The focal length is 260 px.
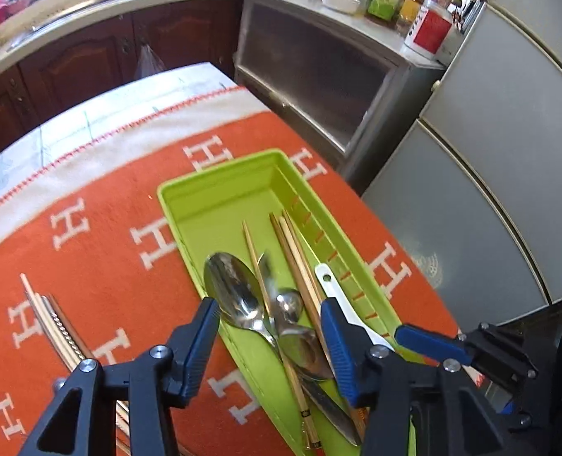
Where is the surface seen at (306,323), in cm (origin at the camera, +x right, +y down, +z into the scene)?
(2.1, 7.7, 19.6)

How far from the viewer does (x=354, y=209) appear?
0.271 metres

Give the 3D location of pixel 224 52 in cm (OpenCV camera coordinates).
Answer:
(-20.2, -65.9, 77.1)

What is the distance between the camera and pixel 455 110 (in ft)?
1.251

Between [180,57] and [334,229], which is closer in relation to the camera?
[334,229]

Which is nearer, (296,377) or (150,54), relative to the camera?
(296,377)

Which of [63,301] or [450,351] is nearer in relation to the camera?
[450,351]

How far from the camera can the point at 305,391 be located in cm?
16.5

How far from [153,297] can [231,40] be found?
0.933 m

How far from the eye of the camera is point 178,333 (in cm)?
8.9

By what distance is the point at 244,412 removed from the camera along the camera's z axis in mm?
154

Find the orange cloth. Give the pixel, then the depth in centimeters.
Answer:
(111, 230), 20.1 centimeters

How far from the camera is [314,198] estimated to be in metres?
0.208

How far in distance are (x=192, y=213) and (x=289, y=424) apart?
0.199 m

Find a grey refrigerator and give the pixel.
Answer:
(497, 148)

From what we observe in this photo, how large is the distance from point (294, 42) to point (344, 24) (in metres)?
0.198

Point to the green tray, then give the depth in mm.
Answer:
(216, 189), 219 mm

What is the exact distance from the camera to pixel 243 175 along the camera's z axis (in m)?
0.225

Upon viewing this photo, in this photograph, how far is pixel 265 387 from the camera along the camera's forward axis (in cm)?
16.6

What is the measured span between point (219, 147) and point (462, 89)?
18.30 inches
